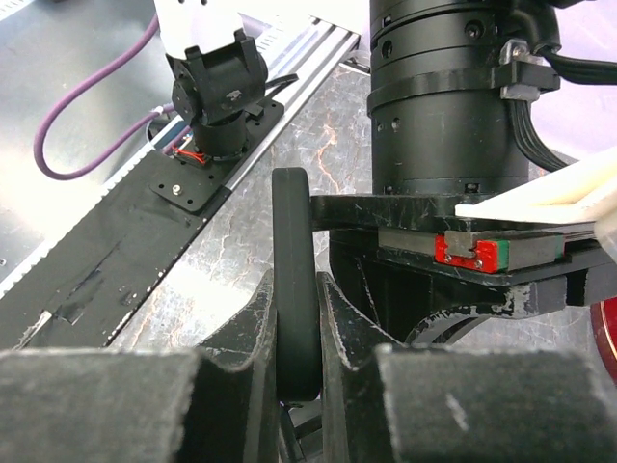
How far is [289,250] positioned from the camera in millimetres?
114

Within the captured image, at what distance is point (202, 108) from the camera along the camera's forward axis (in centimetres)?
35.2

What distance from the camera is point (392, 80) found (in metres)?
0.130

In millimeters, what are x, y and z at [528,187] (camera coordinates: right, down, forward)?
(50, -10, 84)

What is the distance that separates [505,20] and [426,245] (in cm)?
7.3

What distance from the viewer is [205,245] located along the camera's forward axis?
407 mm

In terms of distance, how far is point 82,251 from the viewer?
0.390 m

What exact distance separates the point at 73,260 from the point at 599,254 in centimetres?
42.6

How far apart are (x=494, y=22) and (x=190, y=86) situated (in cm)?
28.6

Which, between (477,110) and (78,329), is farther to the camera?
(78,329)

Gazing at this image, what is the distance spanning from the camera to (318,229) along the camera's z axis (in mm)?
171

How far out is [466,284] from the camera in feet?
0.374

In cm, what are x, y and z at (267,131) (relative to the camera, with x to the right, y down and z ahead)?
(-5.1, -13.0, 48.6)

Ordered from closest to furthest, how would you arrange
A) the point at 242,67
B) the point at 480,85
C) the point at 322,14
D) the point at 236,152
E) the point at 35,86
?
the point at 480,85 < the point at 242,67 < the point at 236,152 < the point at 35,86 < the point at 322,14

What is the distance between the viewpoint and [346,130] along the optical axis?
0.503 metres

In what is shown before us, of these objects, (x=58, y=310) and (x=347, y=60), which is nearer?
(x=58, y=310)
